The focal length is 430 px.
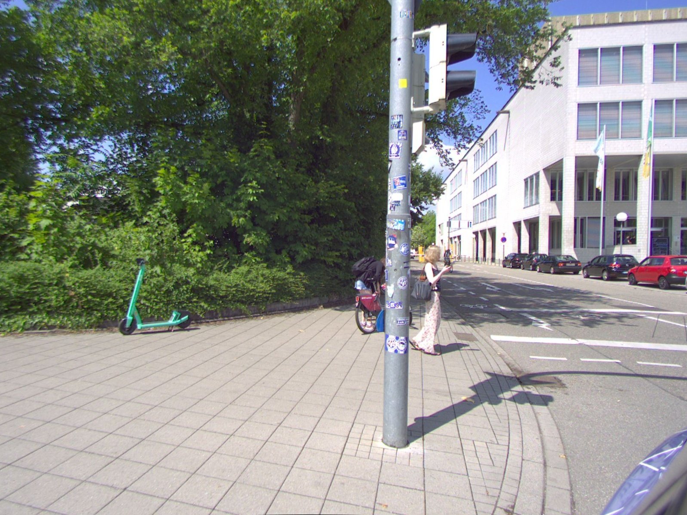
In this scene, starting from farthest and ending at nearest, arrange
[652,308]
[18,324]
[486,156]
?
[486,156] → [652,308] → [18,324]

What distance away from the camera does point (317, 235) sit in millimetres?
10488

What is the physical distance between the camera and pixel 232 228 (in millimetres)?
10296

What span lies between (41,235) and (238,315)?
3851mm

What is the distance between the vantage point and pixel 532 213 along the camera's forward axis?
4442 cm

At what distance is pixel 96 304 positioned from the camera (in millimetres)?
6759

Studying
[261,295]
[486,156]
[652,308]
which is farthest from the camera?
[486,156]

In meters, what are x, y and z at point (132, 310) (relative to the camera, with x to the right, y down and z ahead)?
(-3.33, 0.81, 6.51)

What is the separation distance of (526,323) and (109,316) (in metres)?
8.29

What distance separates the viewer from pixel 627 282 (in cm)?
2333

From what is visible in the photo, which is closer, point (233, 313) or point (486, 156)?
point (233, 313)

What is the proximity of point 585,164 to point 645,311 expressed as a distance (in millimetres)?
33489

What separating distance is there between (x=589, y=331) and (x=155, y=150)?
391 inches

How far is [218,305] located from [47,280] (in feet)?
9.48

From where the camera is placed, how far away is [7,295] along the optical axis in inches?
243

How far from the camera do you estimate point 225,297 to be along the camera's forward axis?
8.31m

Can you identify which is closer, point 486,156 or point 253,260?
point 253,260

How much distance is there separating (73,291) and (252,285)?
330cm

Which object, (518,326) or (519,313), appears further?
(519,313)

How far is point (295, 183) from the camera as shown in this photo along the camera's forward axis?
10505 mm

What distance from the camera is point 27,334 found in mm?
6036

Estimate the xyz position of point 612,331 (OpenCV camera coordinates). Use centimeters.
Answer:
(514, 136, 866)

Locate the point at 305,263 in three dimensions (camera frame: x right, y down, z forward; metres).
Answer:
(-0.98, 0.15, 10.93)
